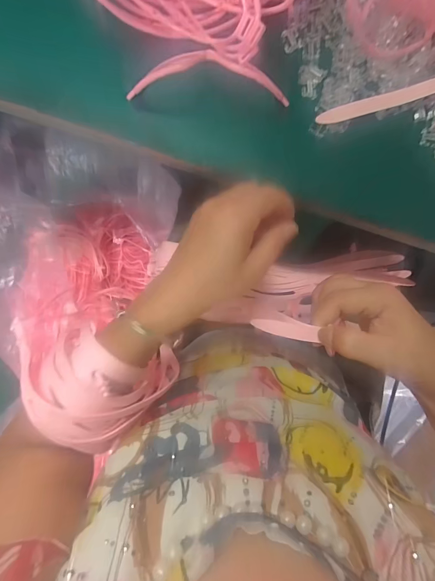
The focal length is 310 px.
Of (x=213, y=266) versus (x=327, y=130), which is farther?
(x=327, y=130)

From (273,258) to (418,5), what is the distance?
0.275 meters

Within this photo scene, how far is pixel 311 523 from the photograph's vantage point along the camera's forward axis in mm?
189

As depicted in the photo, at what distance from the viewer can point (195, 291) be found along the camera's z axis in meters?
0.224

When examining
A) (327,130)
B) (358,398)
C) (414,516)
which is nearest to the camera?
(414,516)

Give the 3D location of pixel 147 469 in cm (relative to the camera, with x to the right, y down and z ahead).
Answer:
(-5.2, 13.3, 23.0)

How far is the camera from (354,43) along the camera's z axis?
0.288 m

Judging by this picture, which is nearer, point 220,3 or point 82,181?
point 220,3

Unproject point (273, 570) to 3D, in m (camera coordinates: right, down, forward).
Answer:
(0.029, 0.146, 0.161)

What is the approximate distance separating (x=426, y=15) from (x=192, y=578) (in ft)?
1.507

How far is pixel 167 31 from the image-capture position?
10.92 inches

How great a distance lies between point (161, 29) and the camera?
0.276 meters

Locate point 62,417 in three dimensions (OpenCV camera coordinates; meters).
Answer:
(-0.122, 0.100, 0.243)

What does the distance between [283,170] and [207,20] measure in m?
0.149

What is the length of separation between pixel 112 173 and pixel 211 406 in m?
0.610

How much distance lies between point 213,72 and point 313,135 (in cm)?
10.7

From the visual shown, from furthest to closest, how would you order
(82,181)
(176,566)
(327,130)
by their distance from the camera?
(82,181) → (327,130) → (176,566)

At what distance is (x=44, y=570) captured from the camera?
0.568 feet

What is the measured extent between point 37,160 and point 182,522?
0.718m

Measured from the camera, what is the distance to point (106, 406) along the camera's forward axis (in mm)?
251

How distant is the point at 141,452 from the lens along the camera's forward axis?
0.812ft

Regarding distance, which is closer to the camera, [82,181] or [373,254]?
[373,254]

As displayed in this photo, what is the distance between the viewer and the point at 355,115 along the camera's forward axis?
0.292 m
